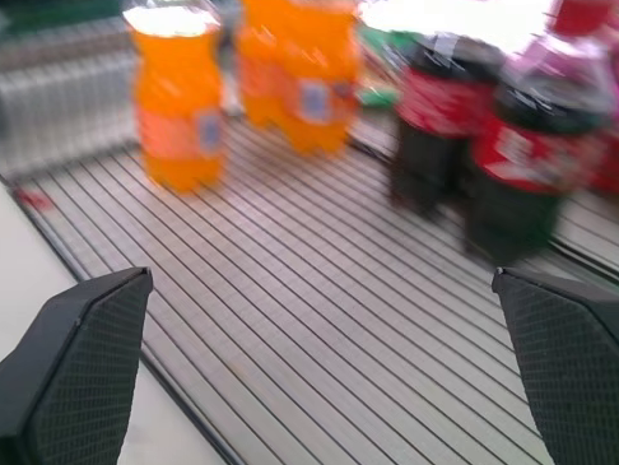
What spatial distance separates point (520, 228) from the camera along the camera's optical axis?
304mm

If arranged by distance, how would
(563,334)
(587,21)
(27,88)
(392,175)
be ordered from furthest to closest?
(27,88) → (392,175) → (587,21) → (563,334)

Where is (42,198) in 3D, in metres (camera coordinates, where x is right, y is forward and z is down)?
(-0.194, 0.356, -0.025)

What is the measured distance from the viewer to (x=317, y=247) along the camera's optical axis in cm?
33.4

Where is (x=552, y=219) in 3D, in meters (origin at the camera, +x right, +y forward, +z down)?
(0.144, 0.310, -0.007)

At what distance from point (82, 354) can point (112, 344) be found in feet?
0.035

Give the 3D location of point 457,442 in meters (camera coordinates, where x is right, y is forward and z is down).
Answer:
(0.068, 0.230, 0.096)

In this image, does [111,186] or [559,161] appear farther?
[111,186]

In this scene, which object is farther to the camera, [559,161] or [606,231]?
[606,231]

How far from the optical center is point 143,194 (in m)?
0.371

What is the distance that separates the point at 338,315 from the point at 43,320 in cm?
22.8

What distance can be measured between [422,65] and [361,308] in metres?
0.147

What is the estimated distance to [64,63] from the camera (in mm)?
441

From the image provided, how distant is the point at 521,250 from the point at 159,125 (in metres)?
0.243

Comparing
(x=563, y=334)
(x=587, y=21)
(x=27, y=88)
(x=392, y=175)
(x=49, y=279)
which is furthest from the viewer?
(x=27, y=88)

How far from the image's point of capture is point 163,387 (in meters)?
0.238

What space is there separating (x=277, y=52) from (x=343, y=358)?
25.7 centimetres

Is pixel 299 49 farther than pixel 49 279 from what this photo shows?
Yes

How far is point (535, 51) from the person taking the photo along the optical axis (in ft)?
0.891

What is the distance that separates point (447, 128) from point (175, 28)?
0.176 meters

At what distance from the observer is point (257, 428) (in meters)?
0.226

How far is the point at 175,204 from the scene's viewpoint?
36.3cm

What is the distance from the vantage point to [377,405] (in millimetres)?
243
